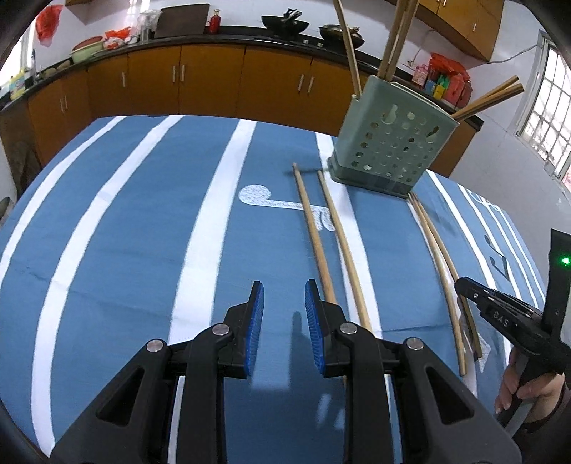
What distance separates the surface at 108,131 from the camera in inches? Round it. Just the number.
10
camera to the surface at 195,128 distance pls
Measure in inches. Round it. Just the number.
12
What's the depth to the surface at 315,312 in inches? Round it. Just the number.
3
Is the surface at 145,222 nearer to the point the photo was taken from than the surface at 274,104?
yes
